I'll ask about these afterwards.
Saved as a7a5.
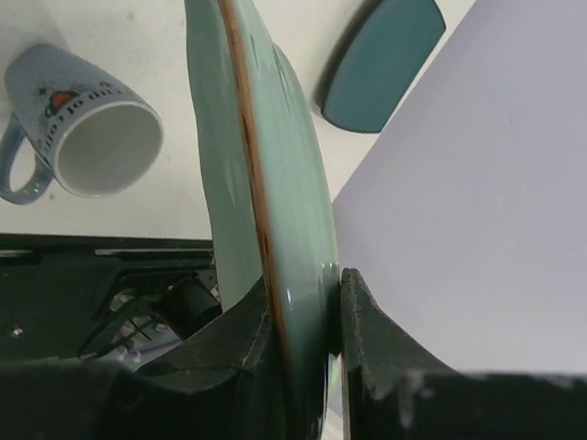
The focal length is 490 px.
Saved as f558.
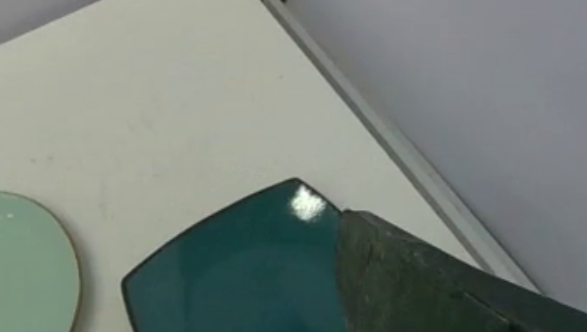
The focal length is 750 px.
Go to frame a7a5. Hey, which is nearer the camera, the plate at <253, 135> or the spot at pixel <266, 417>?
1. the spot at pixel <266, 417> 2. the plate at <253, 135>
1. the spot at pixel <266, 417>
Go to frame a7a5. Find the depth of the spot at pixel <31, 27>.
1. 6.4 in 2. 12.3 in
2. 12.3 in
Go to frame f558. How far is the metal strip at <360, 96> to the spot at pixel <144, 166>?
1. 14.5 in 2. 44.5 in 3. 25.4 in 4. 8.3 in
4. 8.3 in
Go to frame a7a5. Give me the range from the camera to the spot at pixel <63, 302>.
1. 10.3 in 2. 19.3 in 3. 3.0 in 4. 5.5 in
2. 19.3 in
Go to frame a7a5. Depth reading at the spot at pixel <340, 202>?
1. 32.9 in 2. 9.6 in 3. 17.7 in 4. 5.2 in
1. 32.9 in
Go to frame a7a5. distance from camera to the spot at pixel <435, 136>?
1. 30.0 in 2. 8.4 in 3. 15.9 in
1. 30.0 in
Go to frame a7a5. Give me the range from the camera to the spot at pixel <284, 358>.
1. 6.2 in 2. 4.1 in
2. 4.1 in
